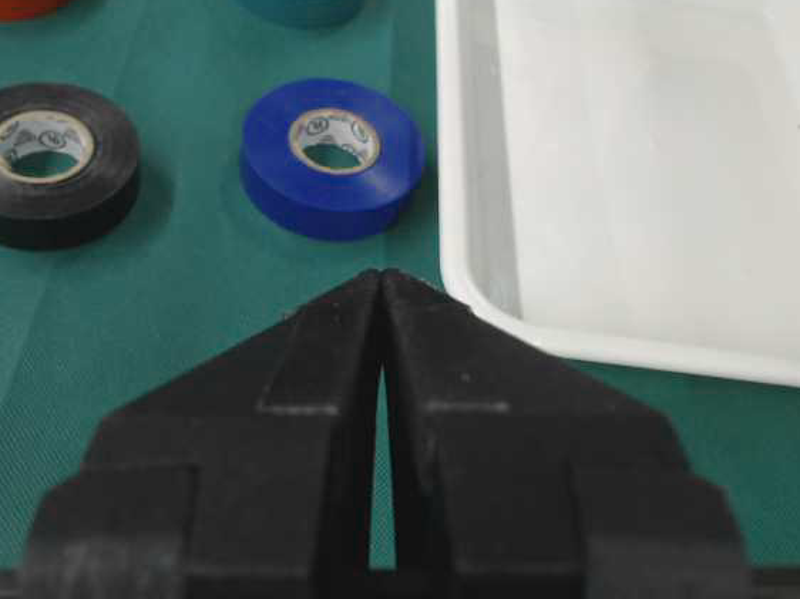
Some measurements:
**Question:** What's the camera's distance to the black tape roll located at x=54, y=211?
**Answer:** 32 centimeters.

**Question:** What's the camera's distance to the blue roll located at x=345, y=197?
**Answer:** 36 centimeters.

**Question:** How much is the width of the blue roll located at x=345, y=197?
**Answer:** 7 centimeters.

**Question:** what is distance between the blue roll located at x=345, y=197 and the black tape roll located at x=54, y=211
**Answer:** 11 centimeters.

